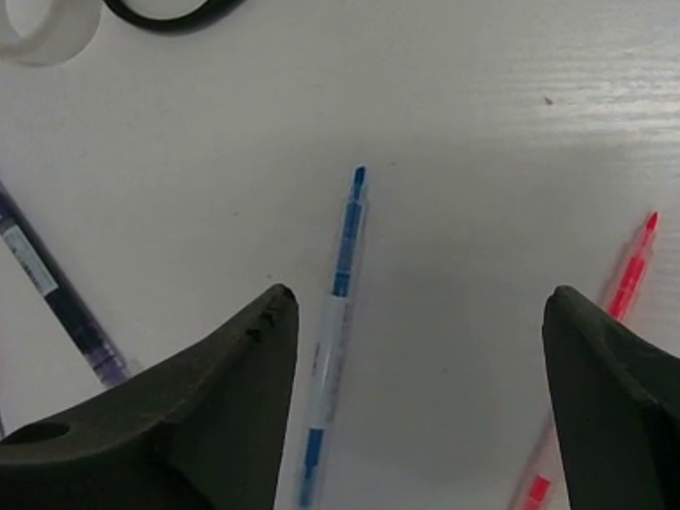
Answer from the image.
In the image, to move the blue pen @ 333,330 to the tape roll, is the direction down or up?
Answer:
Up.
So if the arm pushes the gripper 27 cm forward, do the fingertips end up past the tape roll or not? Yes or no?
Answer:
Yes.
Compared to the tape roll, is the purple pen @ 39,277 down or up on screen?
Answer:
Down.
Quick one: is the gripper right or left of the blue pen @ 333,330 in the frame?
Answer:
Right.
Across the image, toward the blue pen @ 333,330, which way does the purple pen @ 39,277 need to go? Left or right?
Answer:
Right.
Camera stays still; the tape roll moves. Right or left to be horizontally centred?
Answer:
Right.
